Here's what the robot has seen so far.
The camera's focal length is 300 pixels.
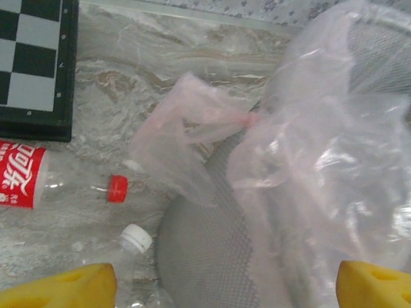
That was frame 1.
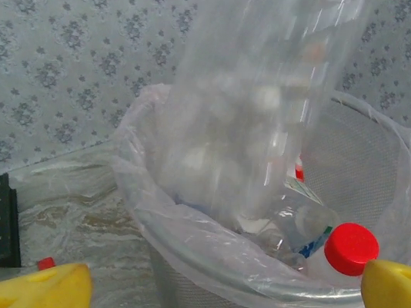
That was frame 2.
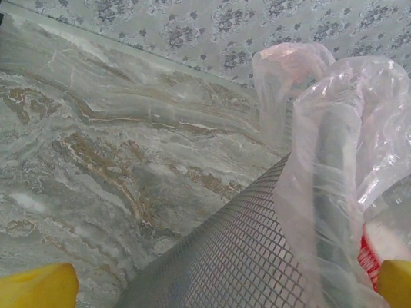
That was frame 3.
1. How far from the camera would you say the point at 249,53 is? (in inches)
22.4 in
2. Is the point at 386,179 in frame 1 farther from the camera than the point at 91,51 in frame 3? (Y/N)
N
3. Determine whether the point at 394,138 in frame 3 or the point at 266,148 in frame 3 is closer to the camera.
the point at 394,138 in frame 3
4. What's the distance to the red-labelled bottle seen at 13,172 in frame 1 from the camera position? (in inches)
10.8 in
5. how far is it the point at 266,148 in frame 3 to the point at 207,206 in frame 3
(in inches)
7.6 in
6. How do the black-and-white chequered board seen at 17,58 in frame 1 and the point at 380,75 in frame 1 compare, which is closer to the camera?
the point at 380,75 in frame 1
